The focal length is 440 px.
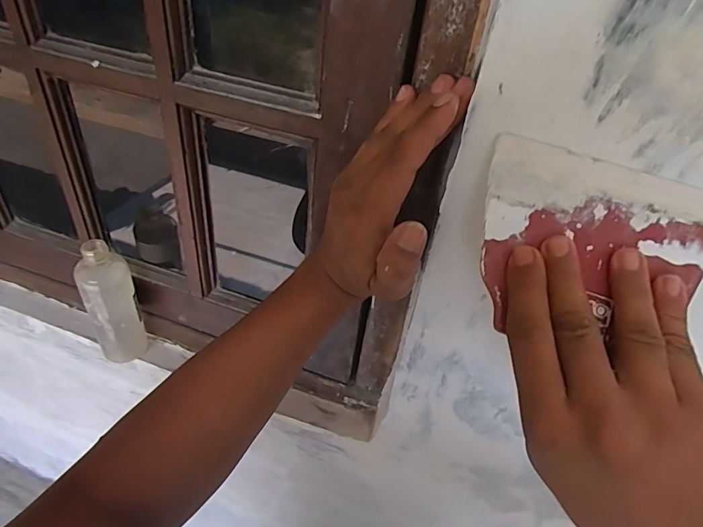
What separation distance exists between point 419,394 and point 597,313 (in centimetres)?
20.3

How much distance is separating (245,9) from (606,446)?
0.366m

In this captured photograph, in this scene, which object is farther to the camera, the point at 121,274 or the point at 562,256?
the point at 121,274

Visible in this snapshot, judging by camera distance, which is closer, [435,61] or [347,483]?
[435,61]

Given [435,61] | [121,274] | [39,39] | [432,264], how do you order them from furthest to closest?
1. [121,274]
2. [39,39]
3. [432,264]
4. [435,61]

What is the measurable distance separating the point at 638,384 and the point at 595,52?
155 mm

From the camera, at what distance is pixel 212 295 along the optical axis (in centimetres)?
47.4

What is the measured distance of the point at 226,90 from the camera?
32.9 centimetres

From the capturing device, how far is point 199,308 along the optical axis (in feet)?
1.603

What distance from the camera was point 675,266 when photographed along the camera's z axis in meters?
0.232

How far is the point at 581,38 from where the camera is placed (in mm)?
211

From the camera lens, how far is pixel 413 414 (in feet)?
1.381

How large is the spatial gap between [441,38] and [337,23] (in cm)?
6.5

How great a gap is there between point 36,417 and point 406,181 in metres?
0.825

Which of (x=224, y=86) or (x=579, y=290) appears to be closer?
(x=579, y=290)

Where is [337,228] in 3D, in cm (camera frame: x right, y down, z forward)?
(-0.9, -2.3, 29.0)

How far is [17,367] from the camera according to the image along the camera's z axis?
66.2cm

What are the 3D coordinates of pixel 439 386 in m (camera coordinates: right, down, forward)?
(0.076, 0.107, 0.384)

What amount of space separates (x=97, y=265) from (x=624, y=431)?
0.447m

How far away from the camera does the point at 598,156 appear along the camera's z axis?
23.9cm

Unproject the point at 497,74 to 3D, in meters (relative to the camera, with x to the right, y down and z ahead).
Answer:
(0.076, -0.099, 0.232)

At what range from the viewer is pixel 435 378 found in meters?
0.382

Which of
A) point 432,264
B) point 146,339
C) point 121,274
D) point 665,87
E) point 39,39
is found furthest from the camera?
point 146,339
